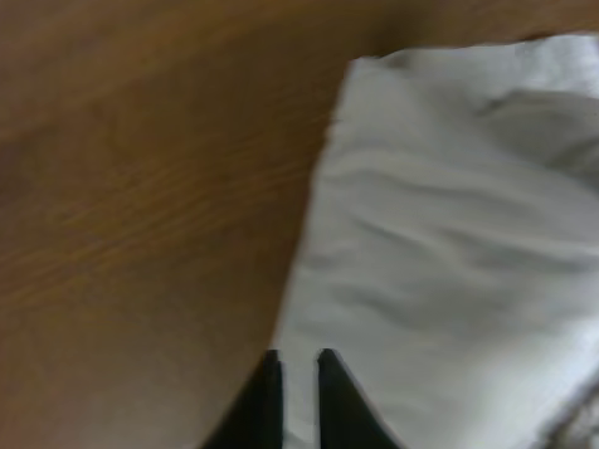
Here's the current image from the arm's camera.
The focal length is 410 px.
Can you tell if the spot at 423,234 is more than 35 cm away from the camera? no
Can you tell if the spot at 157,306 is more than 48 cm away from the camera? no
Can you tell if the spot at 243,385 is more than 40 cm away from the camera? no
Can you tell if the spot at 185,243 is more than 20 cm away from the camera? yes
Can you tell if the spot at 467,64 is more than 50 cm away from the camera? no
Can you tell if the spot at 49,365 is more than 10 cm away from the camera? yes
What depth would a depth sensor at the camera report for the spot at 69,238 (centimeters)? 26.9
